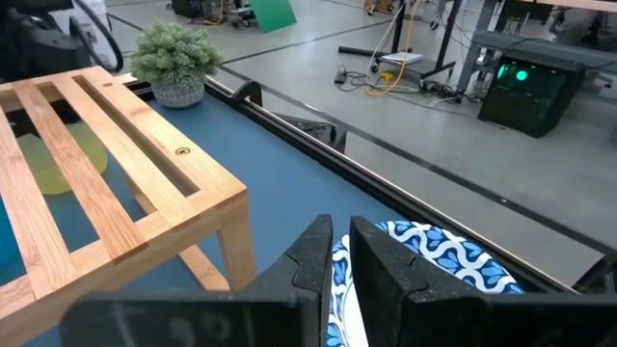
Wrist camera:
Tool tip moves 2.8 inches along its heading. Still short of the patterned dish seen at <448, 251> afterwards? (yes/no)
Yes
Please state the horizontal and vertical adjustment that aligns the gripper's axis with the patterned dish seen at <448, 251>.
5 inches right, 5 inches down
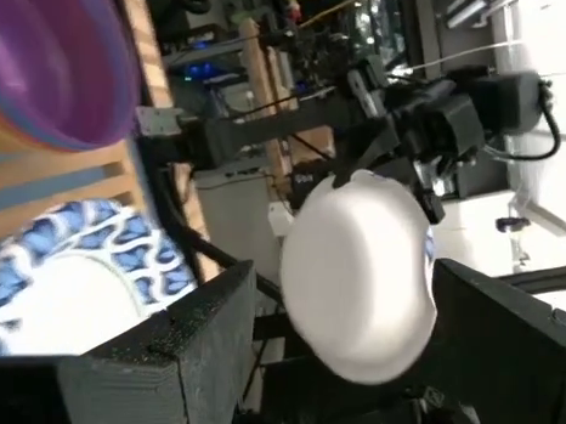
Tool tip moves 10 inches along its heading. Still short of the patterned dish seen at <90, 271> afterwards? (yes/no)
No
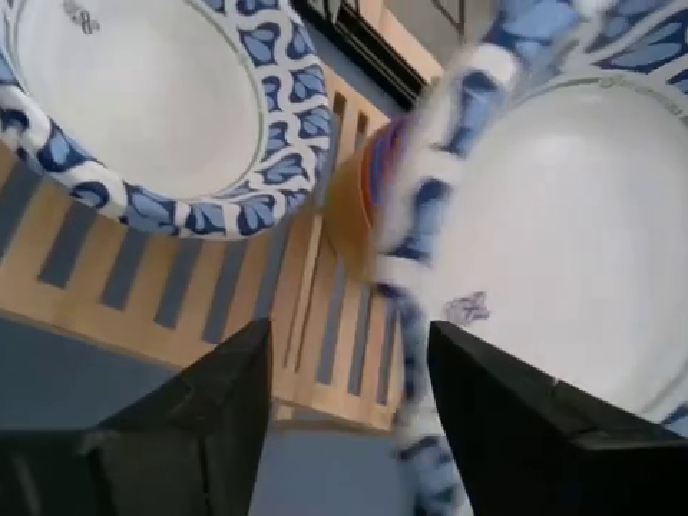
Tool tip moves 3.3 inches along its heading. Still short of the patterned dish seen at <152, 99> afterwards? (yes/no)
Yes
